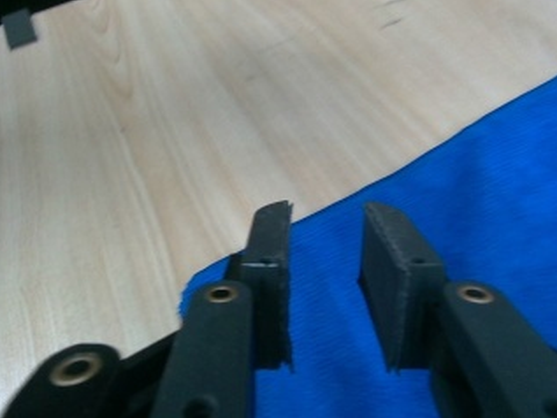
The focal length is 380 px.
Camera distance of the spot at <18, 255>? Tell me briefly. The depth is 7.4 inches.
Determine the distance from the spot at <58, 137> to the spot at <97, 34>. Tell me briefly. approx 3.9 inches
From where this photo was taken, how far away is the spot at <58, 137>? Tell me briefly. Around 9.0 inches.
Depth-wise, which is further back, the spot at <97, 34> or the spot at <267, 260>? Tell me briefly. I think the spot at <97, 34>.
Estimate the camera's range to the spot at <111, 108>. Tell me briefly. Estimated at 9.3 inches.
